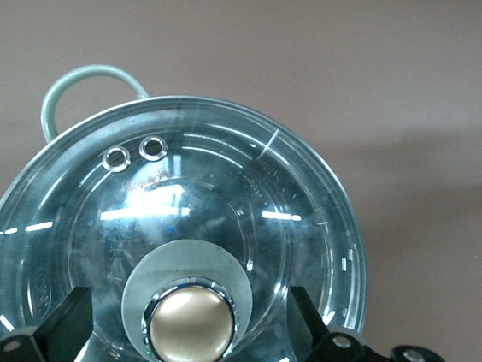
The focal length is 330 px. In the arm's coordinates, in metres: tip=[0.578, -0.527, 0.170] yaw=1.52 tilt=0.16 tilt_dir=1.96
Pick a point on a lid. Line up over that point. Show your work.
Lid: pixel (175, 243)
Where the gripper would land: (190, 294)
Error right in the image: about -0.006 m
Error up in the image: about 0.022 m
Image right, in the arm's axes = (cos(yaw), sin(yaw)) = (cos(1.52), sin(1.52)) = (0.051, 0.999)
Image up, in the arm's axes = (-sin(yaw), cos(yaw)) = (-0.999, 0.051)
Move = error right * image right + error up * image up = -0.006 * (0.051, 0.999) + 0.022 * (-0.999, 0.051) = (-0.022, -0.005) m
Target = tip + move = (0.578, -0.527) + (-0.022, -0.005) = (0.556, -0.532) m
Length of the move = sqrt((-0.022)^2 + (-0.005)^2) = 0.023 m
Already lined up (within 0.02 m)? 0.023 >= 0.02, so no
